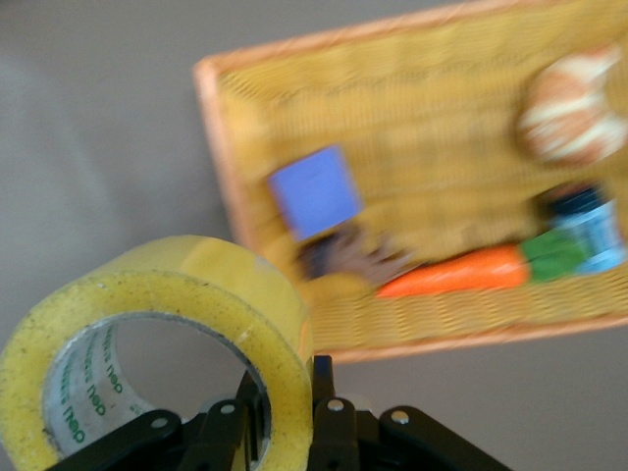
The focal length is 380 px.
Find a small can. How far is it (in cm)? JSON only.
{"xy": [583, 211], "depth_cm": 33.6}
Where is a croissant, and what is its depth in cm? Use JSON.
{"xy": [567, 127], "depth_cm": 31.5}
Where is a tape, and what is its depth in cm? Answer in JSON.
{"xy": [66, 392], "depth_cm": 13.7}
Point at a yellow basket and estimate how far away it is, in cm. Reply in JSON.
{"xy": [417, 93], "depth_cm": 35.6}
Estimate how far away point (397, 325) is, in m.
0.378
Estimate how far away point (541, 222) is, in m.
0.379
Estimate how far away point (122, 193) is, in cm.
39.9
